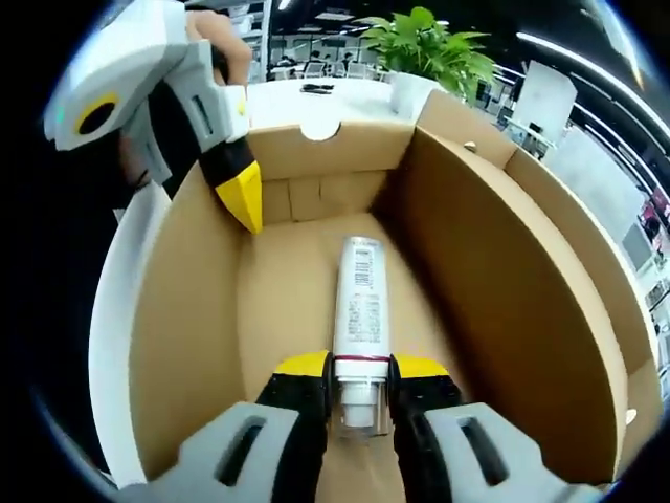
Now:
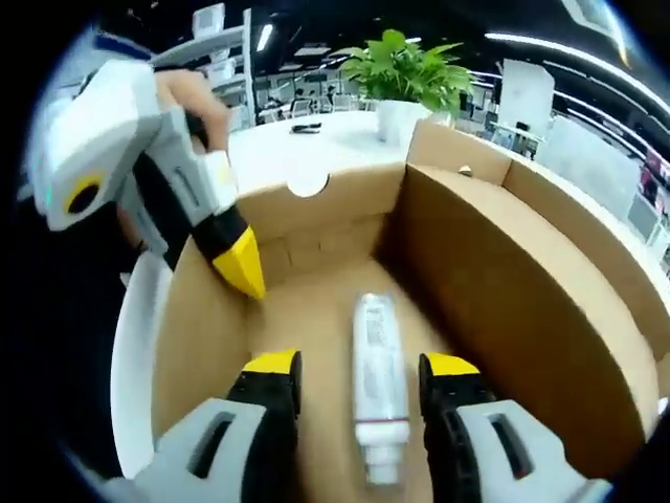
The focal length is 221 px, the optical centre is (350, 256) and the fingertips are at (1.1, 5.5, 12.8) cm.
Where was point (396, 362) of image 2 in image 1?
[380, 306]
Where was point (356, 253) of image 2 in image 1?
[354, 206]
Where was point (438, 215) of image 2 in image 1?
[438, 177]
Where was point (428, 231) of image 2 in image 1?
[427, 191]
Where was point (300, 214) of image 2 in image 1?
[307, 158]
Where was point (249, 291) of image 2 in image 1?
[247, 224]
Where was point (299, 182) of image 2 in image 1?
[309, 126]
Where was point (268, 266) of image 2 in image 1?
[267, 205]
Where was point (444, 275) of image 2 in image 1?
[436, 234]
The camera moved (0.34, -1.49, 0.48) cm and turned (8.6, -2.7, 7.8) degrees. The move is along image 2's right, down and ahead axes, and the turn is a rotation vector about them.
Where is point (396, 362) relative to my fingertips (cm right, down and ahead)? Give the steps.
Same point in image 1: (380, 306)
Lens distortion: too large to triangulate
Estimated depth ≈ 11.0 cm
Right of the camera ≈ 2.5 cm
Down from the camera ≈ 5.8 cm
From the fingertips = (right, down, depth) - fingertips = (2.5, 5.8, 11.0) - (1.1, 5.5, 12.8) = (1.4, 0.3, -1.8) cm
Would the fingertips close on that exact spot? yes
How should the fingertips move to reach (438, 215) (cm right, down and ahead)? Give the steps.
Same point in image 1: (438, 177)
Lens distortion: too large to triangulate
Estimated depth ≈ 14.0 cm
Right of the camera ≈ 5.9 cm
Down from the camera ≈ -2.8 cm
From the fingertips = (right, down, depth) - fingertips = (5.9, -2.8, 14.0) - (1.1, 5.5, 12.8) = (4.8, -8.3, 1.2) cm
Would the fingertips close on that exact spot? no
